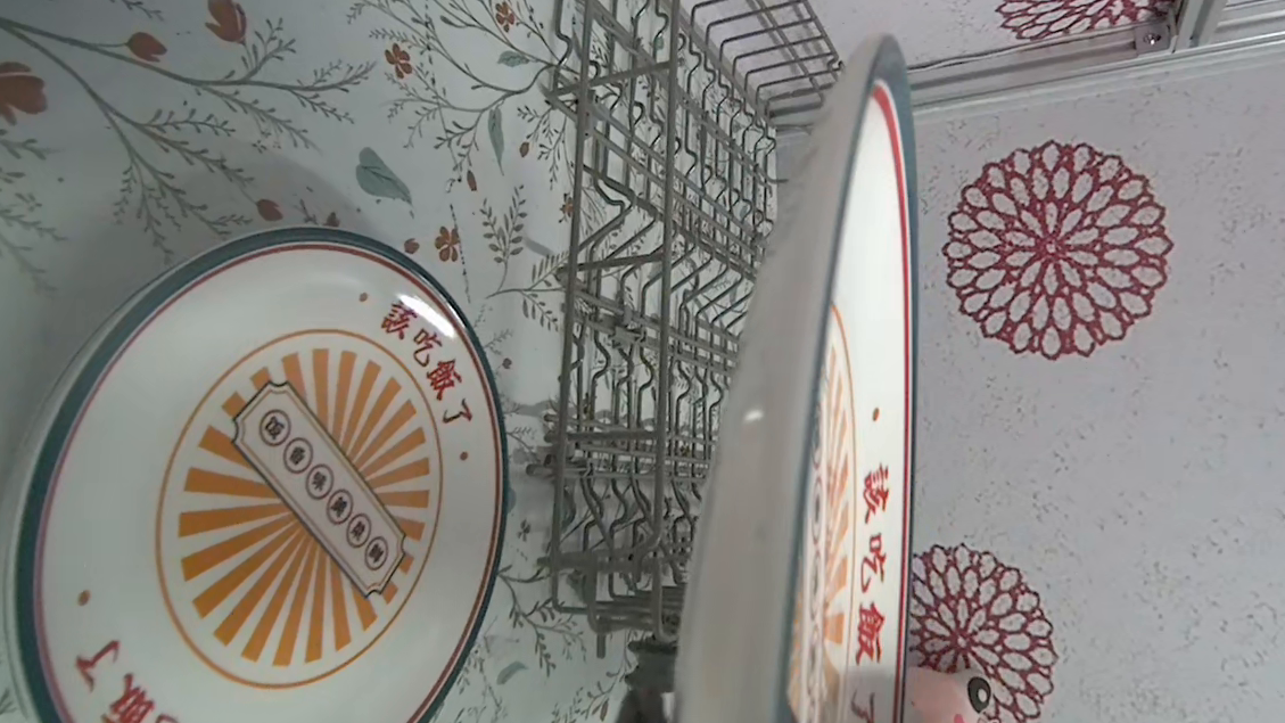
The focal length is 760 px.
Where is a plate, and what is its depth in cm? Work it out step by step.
Position in the image: (255, 531)
Edge pixels: (11, 525), (500, 549)
Span in pixels = sqrt((500 - 11)^2 + (549 - 525)^2) = 490 px
Actual span: about 16.8 cm
Distance from the camera = focal length * actual span / span in pixels = 760 * 16.8 / 490 = 26.1 cm
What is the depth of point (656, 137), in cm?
53.6
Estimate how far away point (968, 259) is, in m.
0.788
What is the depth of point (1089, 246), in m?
0.742
